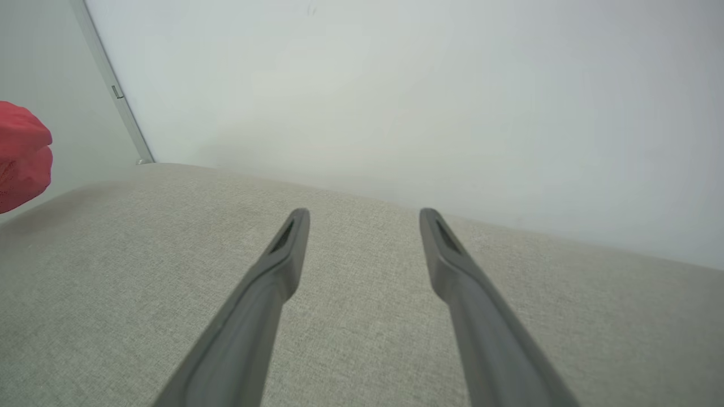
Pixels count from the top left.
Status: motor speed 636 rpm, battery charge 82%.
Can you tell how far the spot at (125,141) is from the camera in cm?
81.9 cm
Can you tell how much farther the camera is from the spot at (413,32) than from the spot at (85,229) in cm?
8.0 cm
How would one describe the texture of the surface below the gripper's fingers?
It has a fine, speckled texture.
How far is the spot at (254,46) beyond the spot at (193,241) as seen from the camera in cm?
22.9 cm
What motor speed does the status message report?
636 rpm.
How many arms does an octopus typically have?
An octopus typically has eight arms.
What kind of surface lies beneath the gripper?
A flat, grey, fabric-like surface.
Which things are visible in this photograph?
A red object at the left edge, two grey gripper fingers, a flat surface and pale upright panels are visible.
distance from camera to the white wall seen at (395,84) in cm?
48.1 cm
